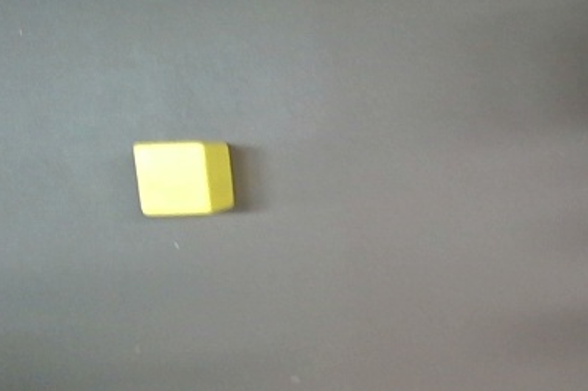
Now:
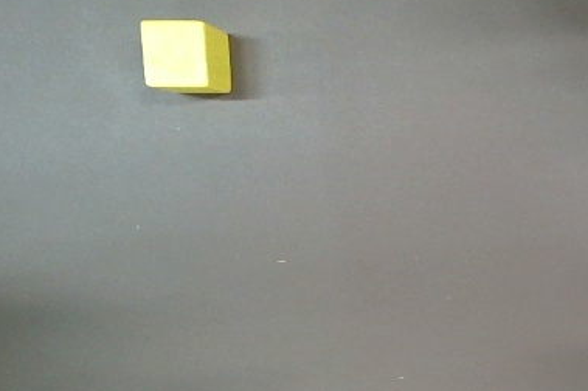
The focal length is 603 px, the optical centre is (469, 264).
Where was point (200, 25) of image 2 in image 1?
[200, 147]
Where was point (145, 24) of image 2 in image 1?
[139, 147]
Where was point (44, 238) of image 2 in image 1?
[34, 362]
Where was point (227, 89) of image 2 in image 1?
[229, 204]
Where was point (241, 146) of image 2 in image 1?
[245, 260]
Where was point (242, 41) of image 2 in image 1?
[243, 149]
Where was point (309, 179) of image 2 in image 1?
[320, 291]
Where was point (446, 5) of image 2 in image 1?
[462, 104]
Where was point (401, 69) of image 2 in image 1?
[415, 173]
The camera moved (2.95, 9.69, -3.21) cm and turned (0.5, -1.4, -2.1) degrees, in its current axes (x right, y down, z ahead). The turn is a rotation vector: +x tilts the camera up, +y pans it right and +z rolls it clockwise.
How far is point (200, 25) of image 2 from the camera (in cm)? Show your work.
In image 1: (200, 147)
Lens distortion: small
Without the rotation = (200, 147) rotated by (-0.5, 1.4, 2.1) degrees = (222, 144)
Shift in y = 144 - 25 = 119 px
Pixels from centre = 144 - 264 = -120 px
Depth = (focal length * move down - pixels from centre * move ahead) / shift = (603 * 9.69 - (-120) * (-3.21)) / 119 = (5843.07 - 385.2) / 119 = 5457.87 / 119 = 45.9 cm
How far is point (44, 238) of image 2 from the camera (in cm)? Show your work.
In image 1: (34, 362)
Lens distortion: too large to triangulate
Depth ~ 53.5 cm
